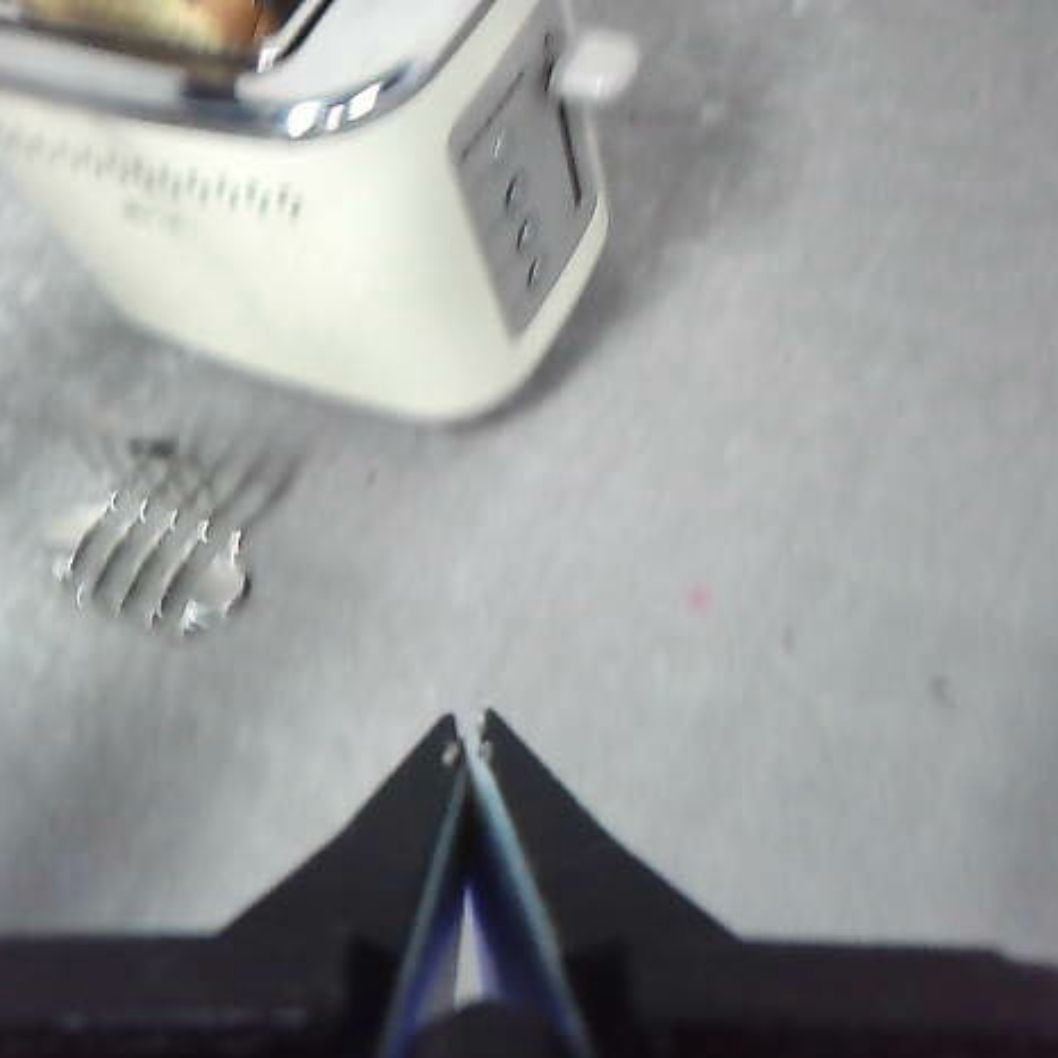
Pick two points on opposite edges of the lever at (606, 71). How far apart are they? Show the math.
Real span ≈ 2.5 cm
Edges: (563, 58), (632, 80)
Apparent span = √((632 − 563)² + (80 − 58)²) = 72 px
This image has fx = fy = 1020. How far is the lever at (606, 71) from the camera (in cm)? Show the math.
Depth = focal length × real span / apparent span = 1020 × 2.5 / 72 = 35.4 cm
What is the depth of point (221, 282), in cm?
42.1
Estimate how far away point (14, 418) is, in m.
0.543
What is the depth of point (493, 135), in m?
0.354
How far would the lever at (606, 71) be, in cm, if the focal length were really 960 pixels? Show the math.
Depth = focal length × real span / apparent span = 960 × 2.5 / 72 = 33.3 cm
